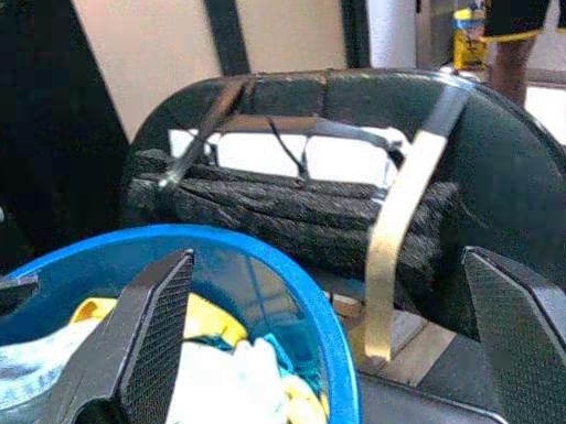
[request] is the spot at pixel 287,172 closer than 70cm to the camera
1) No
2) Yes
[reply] 2) Yes
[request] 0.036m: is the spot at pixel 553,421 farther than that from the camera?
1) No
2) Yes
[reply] 2) Yes
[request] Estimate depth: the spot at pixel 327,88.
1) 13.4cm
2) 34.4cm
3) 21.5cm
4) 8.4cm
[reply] 2) 34.4cm
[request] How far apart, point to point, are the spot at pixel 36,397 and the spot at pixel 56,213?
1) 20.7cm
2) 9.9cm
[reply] 1) 20.7cm
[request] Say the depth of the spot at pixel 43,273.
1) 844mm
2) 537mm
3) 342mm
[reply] 3) 342mm
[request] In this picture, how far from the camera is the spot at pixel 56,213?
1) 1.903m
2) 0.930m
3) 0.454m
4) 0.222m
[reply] 3) 0.454m
